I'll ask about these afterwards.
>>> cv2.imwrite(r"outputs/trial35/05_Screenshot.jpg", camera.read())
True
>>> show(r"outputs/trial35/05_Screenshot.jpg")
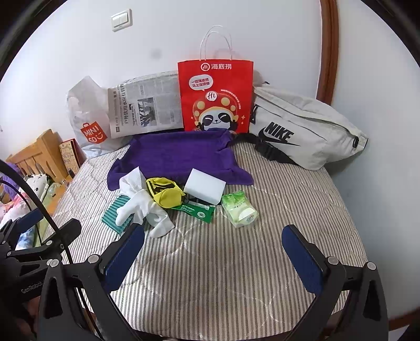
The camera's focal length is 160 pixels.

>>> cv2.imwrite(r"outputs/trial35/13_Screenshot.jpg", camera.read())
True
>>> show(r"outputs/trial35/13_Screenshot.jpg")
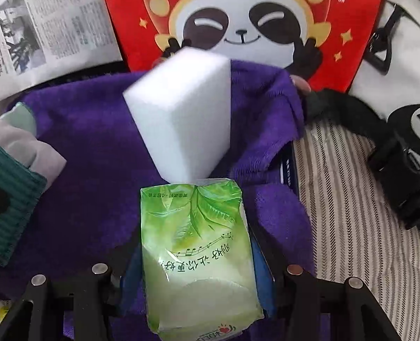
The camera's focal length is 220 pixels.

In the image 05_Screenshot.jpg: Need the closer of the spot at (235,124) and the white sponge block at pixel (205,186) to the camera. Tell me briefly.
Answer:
That would be the white sponge block at pixel (205,186).
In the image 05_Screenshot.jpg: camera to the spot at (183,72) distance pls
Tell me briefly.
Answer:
Roughly 16.3 inches.
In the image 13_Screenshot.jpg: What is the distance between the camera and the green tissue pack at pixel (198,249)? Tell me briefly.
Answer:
Its depth is about 3.5 inches.
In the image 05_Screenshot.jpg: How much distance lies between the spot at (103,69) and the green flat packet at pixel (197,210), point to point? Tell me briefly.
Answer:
About 25.8 inches apart.
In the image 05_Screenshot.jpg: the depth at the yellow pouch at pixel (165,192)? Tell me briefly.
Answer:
12.2 inches, roughly.
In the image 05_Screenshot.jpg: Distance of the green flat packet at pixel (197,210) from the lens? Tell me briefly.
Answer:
Somewhere near 13.1 inches.
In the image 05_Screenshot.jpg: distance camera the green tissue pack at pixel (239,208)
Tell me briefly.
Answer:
The depth is 12.5 inches.
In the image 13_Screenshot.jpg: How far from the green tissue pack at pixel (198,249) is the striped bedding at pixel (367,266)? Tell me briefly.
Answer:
roughly 5.3 inches
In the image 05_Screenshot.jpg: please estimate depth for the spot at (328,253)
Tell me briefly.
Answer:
Depth: 9.9 inches.
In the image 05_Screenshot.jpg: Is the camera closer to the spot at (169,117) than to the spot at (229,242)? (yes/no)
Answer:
no
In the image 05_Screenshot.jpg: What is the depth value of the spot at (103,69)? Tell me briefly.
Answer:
It's 16.6 inches away.
